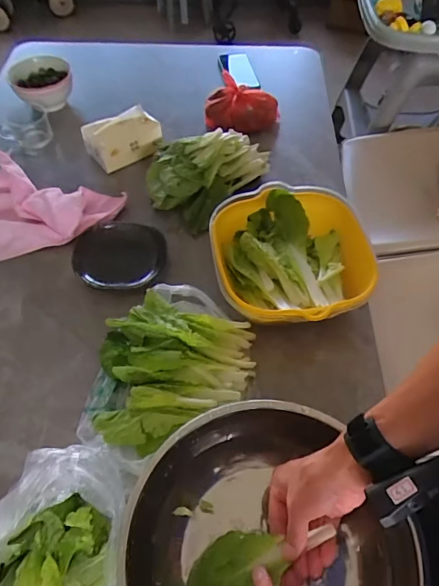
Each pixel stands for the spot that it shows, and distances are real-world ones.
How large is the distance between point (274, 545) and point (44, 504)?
0.260 meters

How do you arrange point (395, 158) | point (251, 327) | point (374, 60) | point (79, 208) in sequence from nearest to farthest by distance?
point (251, 327) < point (79, 208) < point (395, 158) < point (374, 60)

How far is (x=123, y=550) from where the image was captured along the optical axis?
0.437 m

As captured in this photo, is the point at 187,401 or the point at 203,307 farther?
the point at 203,307

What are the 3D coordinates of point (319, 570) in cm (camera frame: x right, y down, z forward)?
(10.7, 29.6, 46.2)

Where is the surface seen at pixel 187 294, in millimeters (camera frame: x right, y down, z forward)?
(-50, 3, 686)

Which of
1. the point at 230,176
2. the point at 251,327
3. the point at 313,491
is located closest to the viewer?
the point at 313,491

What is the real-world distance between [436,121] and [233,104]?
53.04 inches

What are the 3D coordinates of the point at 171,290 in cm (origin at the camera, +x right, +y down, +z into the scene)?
(-7.4, -0.4, 68.0)

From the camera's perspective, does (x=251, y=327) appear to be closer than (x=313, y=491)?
No

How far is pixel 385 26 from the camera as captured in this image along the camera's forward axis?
1306mm

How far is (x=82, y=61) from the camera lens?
1.051 m

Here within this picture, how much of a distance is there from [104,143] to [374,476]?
71.0 centimetres

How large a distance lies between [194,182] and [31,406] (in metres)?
0.448

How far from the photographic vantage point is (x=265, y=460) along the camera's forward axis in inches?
21.63

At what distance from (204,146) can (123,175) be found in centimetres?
18.6

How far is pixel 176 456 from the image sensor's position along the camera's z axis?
51.2cm

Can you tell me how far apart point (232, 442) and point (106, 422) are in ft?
0.536

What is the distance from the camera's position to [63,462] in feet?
1.517

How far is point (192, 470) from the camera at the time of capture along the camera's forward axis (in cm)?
52.8

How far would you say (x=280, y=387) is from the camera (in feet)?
2.014

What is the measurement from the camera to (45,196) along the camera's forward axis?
30.06 inches

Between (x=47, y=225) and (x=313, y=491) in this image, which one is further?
(x=47, y=225)
